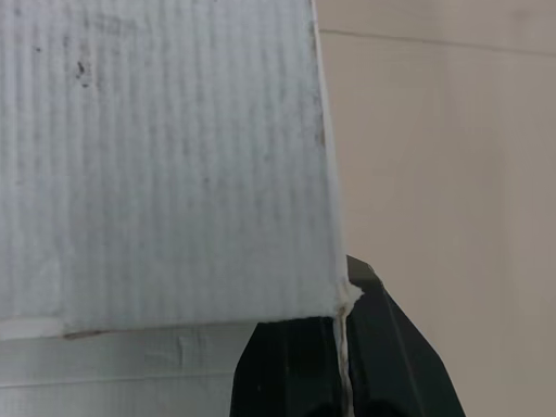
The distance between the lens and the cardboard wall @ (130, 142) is 6.1 cm.
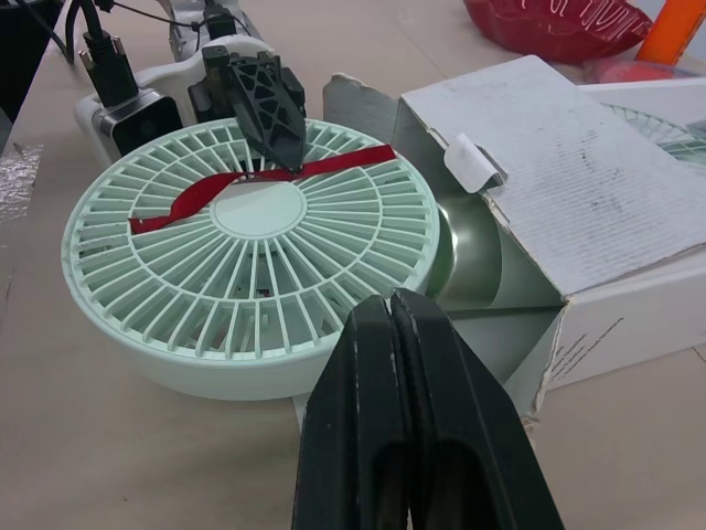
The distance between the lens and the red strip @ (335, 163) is 17.9 cm.
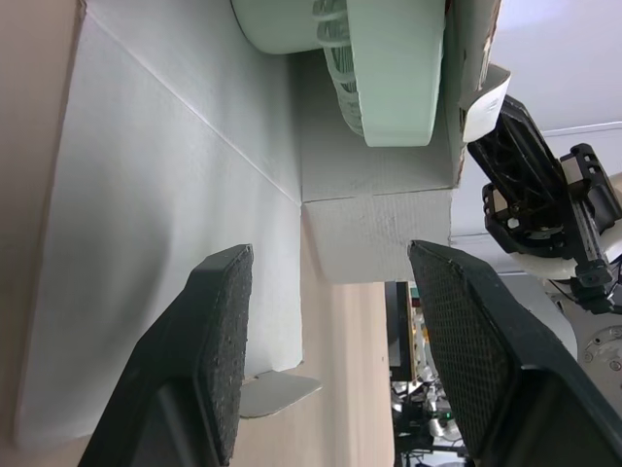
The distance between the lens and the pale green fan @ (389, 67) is 11.4 cm.
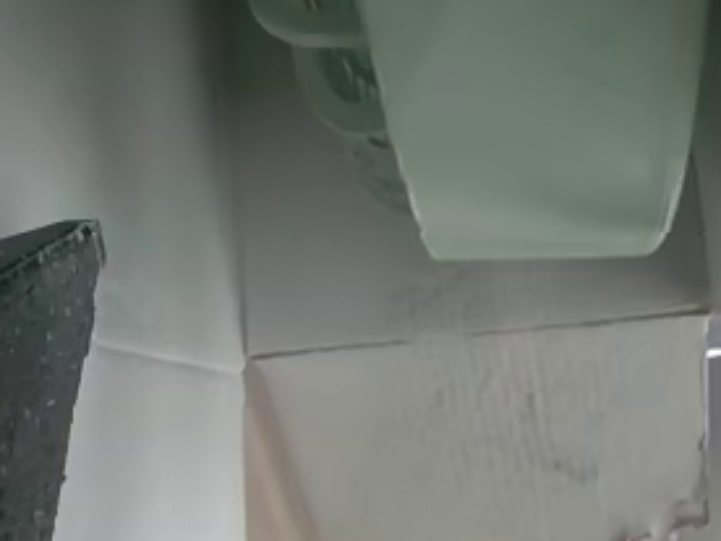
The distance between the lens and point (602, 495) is 20.5 cm.
